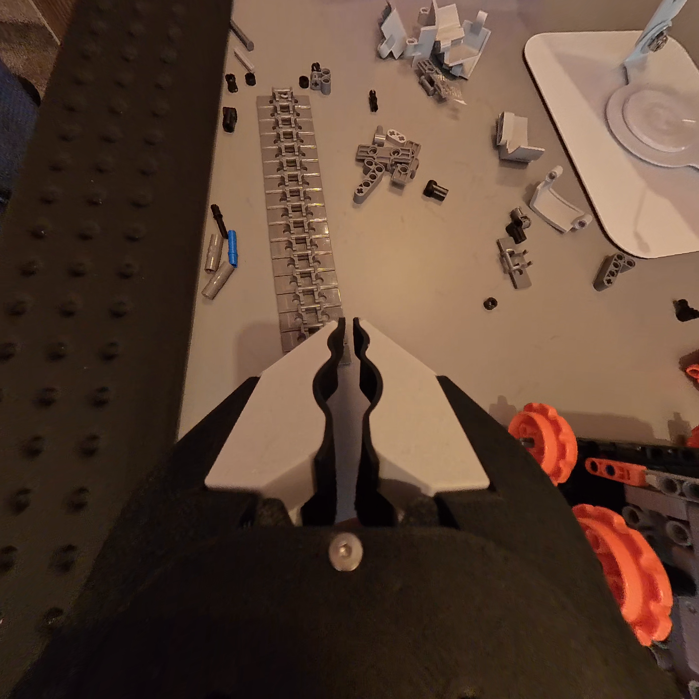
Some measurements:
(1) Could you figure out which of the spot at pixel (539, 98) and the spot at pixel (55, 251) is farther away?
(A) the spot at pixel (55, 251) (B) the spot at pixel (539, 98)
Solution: (B) the spot at pixel (539, 98)
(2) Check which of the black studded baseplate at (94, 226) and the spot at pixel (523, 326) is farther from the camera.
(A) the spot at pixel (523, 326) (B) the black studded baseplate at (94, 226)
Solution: (A) the spot at pixel (523, 326)
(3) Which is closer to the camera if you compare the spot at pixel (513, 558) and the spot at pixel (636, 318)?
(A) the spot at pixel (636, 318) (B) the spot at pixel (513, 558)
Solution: (B) the spot at pixel (513, 558)
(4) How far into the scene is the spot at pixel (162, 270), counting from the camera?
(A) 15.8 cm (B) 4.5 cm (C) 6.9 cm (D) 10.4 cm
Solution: (A) 15.8 cm
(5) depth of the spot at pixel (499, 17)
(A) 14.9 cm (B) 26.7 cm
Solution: (B) 26.7 cm
